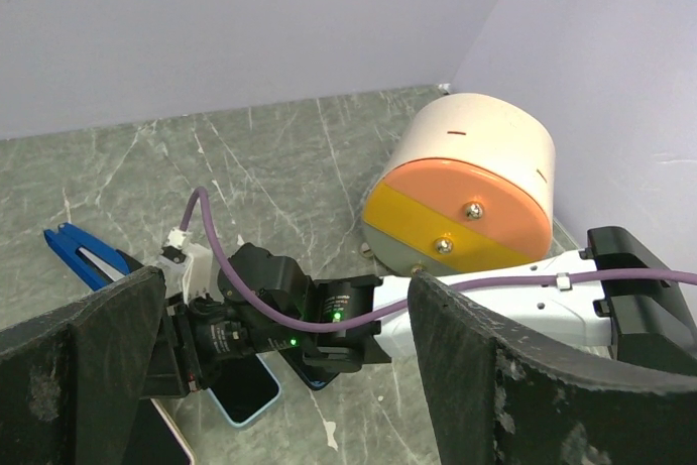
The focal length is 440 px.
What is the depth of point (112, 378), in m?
0.110
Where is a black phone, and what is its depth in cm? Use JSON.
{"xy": [245, 388], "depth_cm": 52.8}
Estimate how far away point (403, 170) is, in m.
0.532
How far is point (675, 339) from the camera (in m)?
0.278
